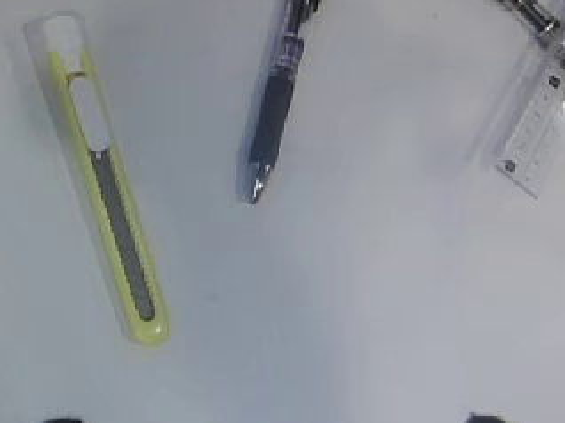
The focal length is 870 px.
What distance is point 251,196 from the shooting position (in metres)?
0.355

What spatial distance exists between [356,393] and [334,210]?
0.077 meters

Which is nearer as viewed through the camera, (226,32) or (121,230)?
(121,230)

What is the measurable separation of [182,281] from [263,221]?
44 mm

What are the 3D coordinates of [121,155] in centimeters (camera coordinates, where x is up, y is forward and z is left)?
(2.2, 34.1, 6.3)

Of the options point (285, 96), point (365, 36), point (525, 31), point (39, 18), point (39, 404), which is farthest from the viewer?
point (525, 31)

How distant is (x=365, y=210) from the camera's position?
0.379 meters

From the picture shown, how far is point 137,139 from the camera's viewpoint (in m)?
0.344

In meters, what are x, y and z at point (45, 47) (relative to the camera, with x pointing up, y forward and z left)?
(0.063, 0.336, 0.091)

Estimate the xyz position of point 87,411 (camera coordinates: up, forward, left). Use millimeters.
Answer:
(-74, 319, 72)

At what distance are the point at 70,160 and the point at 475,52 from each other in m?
0.198

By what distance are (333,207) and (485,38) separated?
4.64 inches

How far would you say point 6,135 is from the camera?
1.065ft

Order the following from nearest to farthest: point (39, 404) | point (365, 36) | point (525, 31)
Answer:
1. point (39, 404)
2. point (365, 36)
3. point (525, 31)

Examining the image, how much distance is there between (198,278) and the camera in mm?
344

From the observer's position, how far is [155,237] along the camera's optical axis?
1.117ft

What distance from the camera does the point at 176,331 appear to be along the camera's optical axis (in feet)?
1.106

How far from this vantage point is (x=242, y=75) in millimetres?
367

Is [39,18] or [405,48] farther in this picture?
[405,48]

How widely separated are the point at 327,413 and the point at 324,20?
169mm

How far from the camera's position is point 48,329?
31.8 centimetres

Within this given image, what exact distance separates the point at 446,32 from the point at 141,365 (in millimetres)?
208
